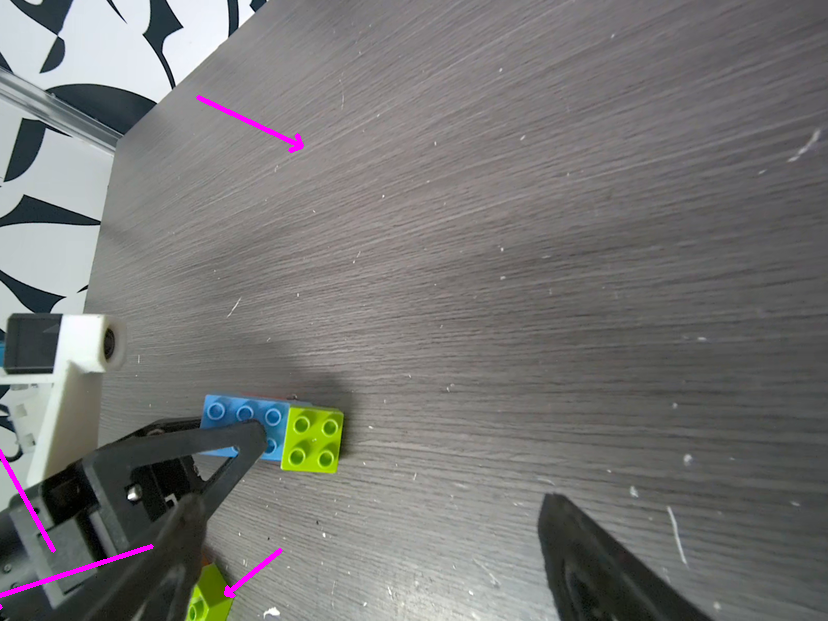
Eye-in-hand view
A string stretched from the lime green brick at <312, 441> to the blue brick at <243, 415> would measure 1.7 inches.
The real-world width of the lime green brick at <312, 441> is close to 1.2 inches.
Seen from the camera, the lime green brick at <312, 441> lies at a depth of 7.8 inches.
